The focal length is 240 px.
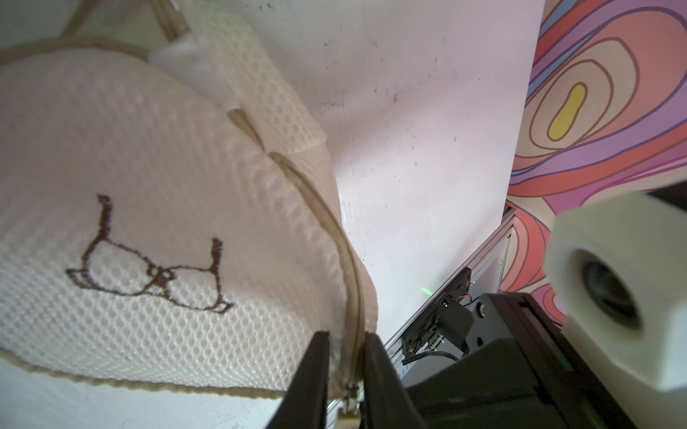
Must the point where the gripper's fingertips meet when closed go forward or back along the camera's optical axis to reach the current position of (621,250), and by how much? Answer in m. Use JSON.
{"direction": "back", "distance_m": 0.038}

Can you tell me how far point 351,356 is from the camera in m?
0.095

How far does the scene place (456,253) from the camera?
426mm

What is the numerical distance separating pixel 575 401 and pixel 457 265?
38.2 cm

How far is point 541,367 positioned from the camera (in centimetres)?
10.0

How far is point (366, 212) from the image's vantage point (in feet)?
0.806

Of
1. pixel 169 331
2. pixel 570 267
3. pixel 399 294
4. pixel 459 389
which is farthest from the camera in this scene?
pixel 399 294

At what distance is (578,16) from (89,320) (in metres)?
0.640

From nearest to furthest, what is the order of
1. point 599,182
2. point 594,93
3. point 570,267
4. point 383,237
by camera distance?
point 570,267
point 383,237
point 594,93
point 599,182

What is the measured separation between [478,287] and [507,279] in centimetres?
16.9

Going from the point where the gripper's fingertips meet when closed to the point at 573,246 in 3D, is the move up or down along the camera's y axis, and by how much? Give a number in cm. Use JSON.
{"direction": "up", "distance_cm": 4.1}

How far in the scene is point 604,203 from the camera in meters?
0.067

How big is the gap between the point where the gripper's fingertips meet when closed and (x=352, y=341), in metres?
0.004

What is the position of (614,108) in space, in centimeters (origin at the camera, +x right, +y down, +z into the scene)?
(42.8, -15.2, 37.9)

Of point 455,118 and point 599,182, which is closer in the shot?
point 455,118

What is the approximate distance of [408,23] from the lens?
0.204 meters

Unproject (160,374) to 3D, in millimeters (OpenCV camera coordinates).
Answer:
(-105, 87, 136)

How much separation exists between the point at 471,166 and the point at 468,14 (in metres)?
0.180

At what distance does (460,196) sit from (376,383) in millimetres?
347

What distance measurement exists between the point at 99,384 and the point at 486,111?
45.4cm

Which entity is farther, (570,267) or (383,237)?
(383,237)

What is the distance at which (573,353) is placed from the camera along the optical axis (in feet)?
0.348

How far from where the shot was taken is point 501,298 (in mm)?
130

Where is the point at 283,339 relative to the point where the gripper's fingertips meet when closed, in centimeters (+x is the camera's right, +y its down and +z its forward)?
(-3.4, 1.6, 3.7)

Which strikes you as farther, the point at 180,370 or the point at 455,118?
the point at 455,118

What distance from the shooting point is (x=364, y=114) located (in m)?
0.205

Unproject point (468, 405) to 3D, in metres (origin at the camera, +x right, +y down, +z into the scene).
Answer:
(0.050, 0.074, 0.097)
